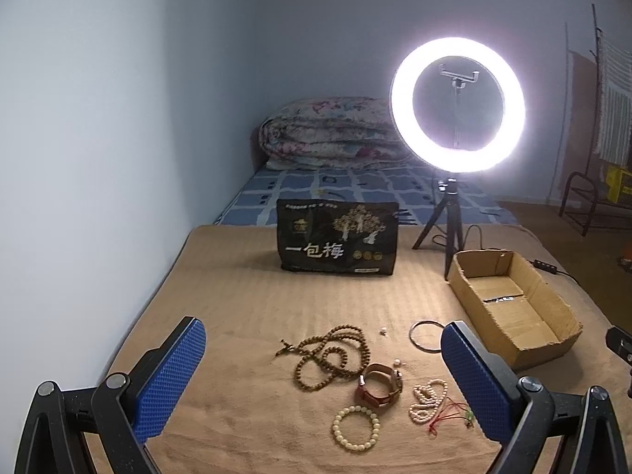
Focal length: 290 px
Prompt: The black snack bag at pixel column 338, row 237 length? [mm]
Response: Approximately 233 mm.

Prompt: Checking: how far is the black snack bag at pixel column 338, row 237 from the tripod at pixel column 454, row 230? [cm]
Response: The distance is about 24.2 cm.

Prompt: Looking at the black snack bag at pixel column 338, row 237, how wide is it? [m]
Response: Approximately 0.141 m.

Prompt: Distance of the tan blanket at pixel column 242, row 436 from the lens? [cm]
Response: 27.7 cm or so.

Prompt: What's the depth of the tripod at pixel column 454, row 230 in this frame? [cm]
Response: Looks like 54.3 cm.

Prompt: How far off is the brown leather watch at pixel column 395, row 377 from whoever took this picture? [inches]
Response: The brown leather watch at pixel column 395, row 377 sits about 13.3 in away.

